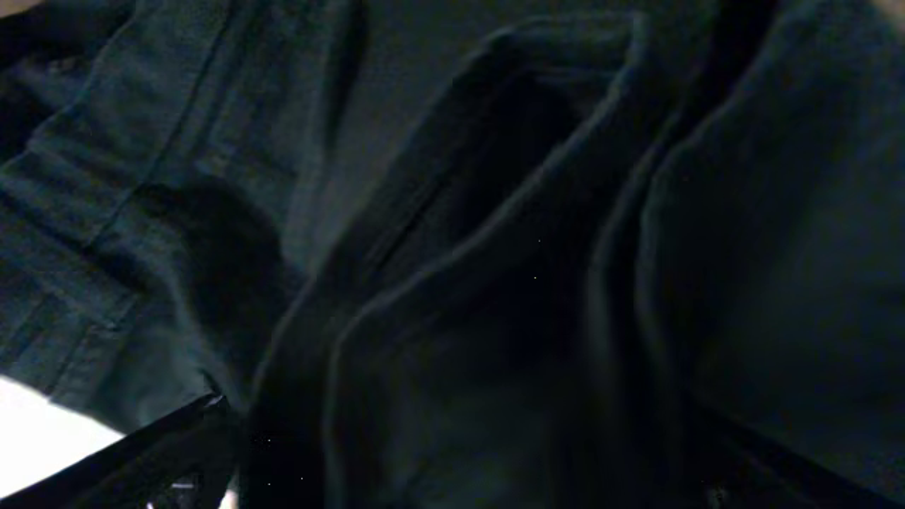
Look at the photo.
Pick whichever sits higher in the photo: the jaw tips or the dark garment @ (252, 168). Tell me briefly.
In the photo, the dark garment @ (252, 168) appears higher than the jaw tips.
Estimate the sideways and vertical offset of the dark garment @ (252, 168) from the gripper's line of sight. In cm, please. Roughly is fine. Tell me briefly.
The move is 8 centimeters left and 3 centimeters up.
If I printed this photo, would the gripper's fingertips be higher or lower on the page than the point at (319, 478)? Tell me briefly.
In the photo, the gripper's fingertips appear higher than the point at (319, 478).
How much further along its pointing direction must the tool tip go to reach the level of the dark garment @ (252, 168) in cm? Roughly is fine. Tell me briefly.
Roughly 10 centimeters.
